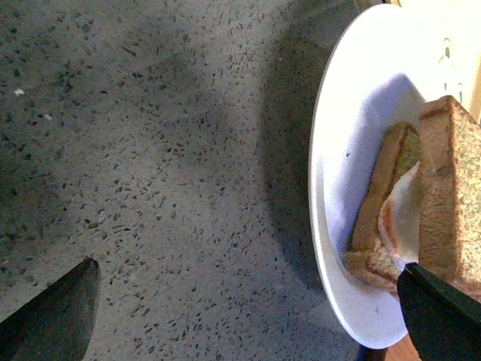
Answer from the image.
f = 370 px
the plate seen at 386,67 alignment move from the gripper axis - 10 cm right, 2 cm up.
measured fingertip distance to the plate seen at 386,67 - 19 cm.
